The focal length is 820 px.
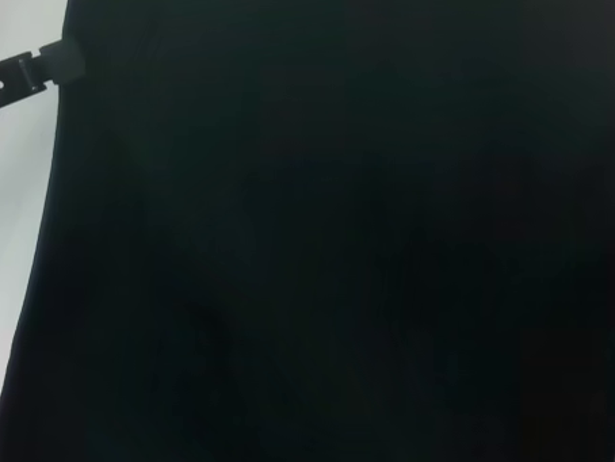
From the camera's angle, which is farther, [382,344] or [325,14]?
[325,14]

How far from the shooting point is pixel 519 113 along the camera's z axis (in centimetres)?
26.8

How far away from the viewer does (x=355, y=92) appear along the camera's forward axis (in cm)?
31.3

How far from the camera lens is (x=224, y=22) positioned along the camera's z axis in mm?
351

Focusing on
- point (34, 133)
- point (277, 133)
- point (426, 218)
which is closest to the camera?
point (426, 218)

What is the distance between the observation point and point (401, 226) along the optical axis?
279mm

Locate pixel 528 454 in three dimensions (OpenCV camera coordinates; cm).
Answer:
(5.9, 6.0, 22.7)

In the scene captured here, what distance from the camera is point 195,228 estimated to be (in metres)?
0.330

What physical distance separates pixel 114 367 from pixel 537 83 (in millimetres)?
197

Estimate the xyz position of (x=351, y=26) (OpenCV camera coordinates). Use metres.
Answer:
(0.017, -0.080, 0.323)

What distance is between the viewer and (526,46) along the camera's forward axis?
276 mm

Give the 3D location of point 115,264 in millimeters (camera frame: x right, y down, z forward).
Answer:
(-82, 15, 348)

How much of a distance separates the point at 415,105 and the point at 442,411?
110mm

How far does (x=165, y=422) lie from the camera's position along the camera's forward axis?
1.029ft

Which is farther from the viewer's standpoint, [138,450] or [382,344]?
[138,450]

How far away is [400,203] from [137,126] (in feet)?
0.425

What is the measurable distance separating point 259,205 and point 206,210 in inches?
0.99

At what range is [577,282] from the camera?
23.5 centimetres

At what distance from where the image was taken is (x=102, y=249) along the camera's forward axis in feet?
1.155

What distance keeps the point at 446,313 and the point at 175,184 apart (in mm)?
136

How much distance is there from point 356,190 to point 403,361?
0.223ft

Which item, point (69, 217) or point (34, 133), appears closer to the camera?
point (69, 217)

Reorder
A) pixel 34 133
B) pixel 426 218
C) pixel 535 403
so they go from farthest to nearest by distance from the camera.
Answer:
pixel 34 133 → pixel 426 218 → pixel 535 403
